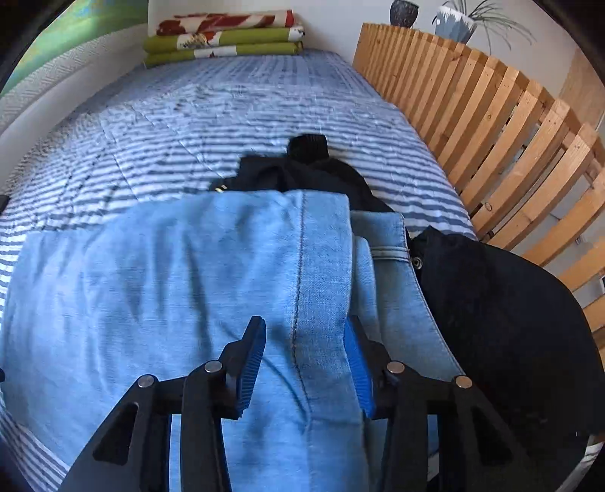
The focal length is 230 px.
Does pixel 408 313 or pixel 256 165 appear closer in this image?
pixel 408 313

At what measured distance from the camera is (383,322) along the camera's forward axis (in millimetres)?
143

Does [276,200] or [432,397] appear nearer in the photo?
[432,397]

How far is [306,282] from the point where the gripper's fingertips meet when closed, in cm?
2.5

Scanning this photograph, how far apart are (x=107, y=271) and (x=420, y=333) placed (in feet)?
0.758

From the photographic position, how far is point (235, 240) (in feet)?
0.483

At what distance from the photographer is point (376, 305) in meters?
0.137

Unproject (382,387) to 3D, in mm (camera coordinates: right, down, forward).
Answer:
(27, 43, 68)

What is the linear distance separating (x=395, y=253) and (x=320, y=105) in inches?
15.84

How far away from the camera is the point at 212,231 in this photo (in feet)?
0.487

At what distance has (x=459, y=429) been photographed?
0.139 feet

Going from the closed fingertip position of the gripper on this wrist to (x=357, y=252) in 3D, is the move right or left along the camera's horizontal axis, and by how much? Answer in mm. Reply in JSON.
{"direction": "right", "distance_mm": 34}

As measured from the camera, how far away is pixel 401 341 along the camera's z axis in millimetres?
136

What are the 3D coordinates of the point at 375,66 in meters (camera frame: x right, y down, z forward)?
(0.266, -0.714, 0.603)

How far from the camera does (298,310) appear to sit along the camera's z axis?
0.419 feet

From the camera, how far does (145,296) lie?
0.130 metres

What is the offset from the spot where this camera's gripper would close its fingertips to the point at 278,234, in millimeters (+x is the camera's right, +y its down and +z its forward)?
(-16, -53, 16)

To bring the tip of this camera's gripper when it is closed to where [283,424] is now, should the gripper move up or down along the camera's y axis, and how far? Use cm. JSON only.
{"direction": "down", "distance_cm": 5.2}

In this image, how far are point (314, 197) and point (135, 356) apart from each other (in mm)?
162

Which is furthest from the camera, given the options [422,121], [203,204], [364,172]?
[422,121]

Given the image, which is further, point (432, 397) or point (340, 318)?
point (340, 318)

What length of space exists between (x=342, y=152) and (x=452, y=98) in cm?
28.7

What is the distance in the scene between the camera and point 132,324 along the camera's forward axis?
122mm

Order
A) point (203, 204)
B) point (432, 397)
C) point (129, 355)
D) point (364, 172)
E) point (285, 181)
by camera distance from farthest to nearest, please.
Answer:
point (364, 172), point (285, 181), point (203, 204), point (129, 355), point (432, 397)

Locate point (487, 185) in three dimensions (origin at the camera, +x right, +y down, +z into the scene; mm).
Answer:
(326, -135, 301)

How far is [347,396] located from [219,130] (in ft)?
1.254

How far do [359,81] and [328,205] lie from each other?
0.749 meters
